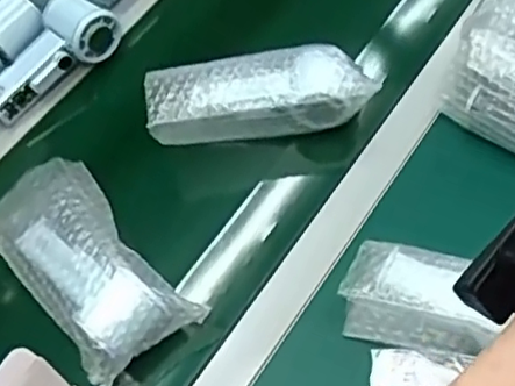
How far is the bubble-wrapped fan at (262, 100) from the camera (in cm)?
68.6
